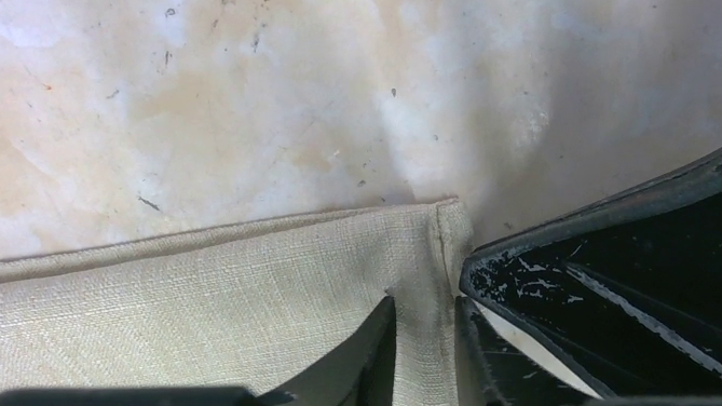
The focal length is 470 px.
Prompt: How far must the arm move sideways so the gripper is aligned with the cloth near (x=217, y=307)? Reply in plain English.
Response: About 2.7 inches left.

